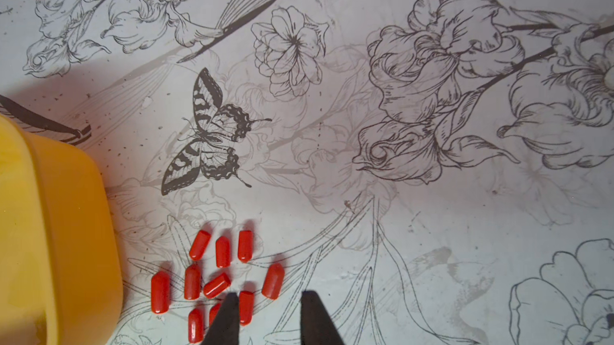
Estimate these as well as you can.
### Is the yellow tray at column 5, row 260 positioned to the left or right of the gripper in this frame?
left

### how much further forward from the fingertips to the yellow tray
approx. 9.0 centimeters

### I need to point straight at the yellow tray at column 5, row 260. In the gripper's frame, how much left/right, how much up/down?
left by 20.8 centimeters, then down by 7.6 centimeters

